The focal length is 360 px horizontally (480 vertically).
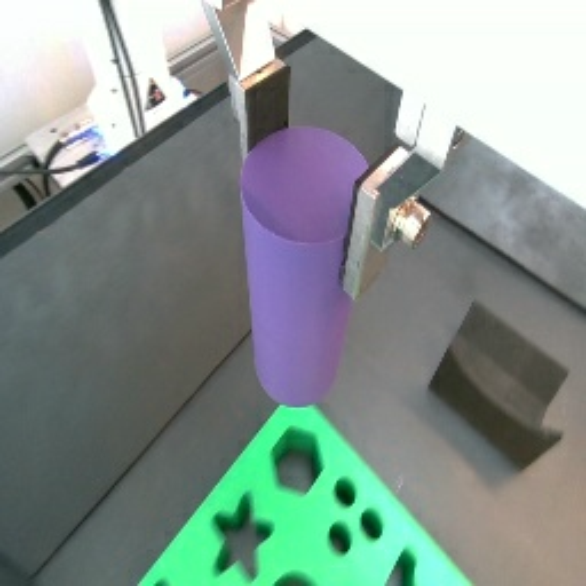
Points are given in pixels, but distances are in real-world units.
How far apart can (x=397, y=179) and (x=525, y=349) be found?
1.422ft

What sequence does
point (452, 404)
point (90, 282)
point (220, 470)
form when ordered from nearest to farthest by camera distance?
point (90, 282) → point (220, 470) → point (452, 404)

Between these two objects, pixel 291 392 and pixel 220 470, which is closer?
pixel 291 392

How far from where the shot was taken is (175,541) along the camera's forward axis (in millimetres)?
327

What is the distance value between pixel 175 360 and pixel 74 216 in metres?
0.160

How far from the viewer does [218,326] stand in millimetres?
461

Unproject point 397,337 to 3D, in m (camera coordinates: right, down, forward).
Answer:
(0.151, 0.043, 0.487)

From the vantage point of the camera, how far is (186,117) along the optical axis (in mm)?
438

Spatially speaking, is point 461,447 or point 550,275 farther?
point 550,275

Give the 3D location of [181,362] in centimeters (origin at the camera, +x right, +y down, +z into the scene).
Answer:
(-12.6, 6.1, 43.5)

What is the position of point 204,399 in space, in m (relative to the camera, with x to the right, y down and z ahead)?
(-0.101, 0.097, 0.446)

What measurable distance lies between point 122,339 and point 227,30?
332 millimetres

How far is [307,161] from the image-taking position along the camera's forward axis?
0.483 feet

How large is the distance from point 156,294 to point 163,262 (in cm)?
2.9

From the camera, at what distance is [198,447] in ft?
1.370

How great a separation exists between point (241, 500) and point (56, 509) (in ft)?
0.634

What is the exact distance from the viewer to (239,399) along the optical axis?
44.6cm

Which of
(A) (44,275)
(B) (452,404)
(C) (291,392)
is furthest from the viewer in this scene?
(B) (452,404)

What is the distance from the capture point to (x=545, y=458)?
16.14 inches

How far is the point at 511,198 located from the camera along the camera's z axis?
539 mm

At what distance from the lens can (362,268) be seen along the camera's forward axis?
12.8cm

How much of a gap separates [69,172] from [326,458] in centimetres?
54.8
